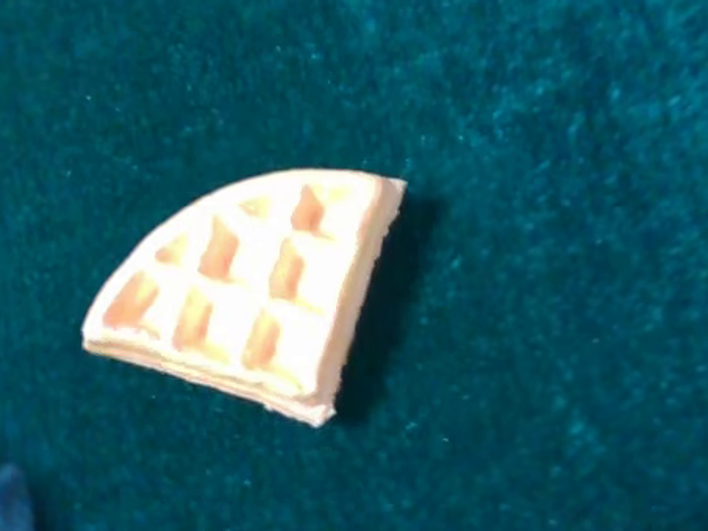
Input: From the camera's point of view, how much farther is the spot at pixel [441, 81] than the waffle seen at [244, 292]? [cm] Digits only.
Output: 4.7
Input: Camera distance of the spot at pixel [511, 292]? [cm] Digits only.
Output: 33.4
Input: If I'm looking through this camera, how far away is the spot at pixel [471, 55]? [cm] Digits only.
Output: 34.9
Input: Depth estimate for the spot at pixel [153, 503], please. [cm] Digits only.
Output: 31.8
